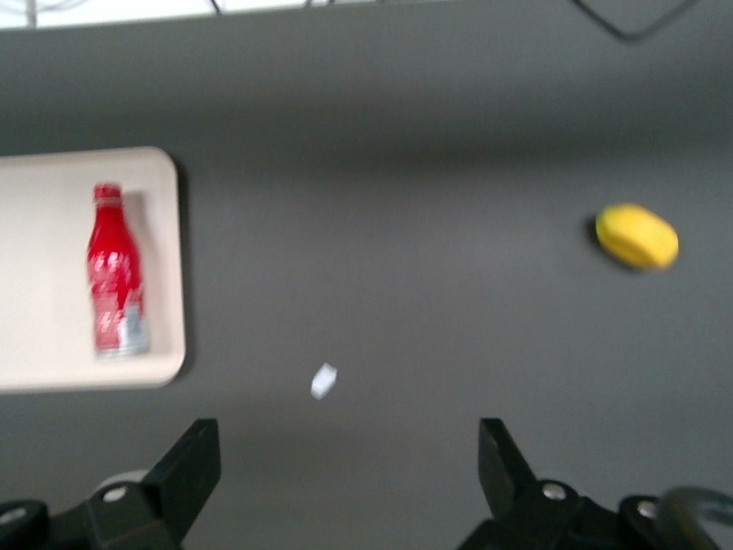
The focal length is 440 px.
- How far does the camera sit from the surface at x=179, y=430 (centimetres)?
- about 51.1 cm
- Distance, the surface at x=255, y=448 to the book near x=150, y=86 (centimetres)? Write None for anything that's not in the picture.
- None
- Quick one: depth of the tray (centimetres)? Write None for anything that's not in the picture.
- about 52.1 cm
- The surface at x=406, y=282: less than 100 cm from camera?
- yes
